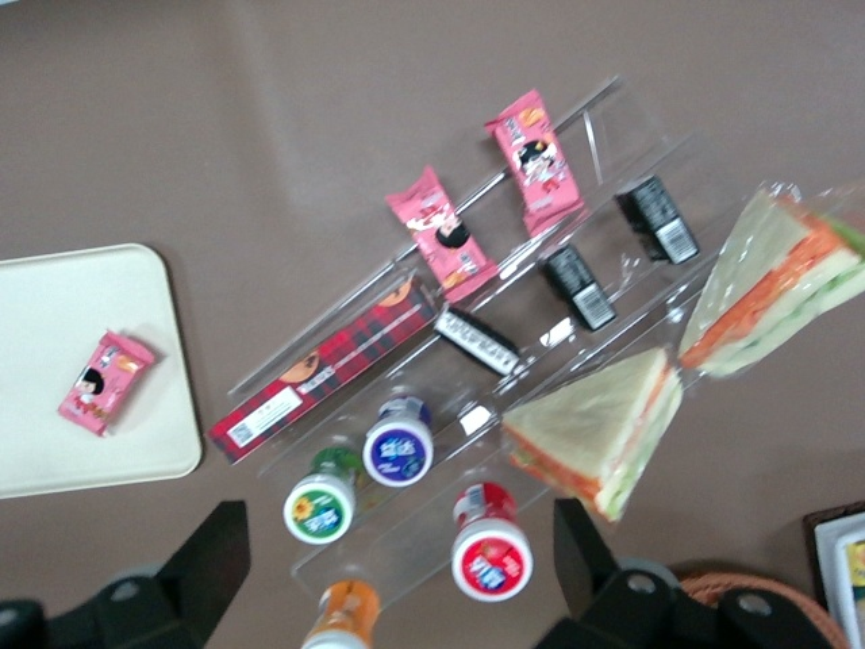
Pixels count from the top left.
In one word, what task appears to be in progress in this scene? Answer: Sorting
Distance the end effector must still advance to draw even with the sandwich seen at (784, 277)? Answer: The approach depth from the fingertips to the sandwich seen at (784, 277) is about 188 millimeters.
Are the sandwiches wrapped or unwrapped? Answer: The sandwiches are wrapped in clear plastic.
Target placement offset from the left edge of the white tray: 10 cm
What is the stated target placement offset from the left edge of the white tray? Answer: 10 cm
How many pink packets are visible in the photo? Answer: Three pink packets
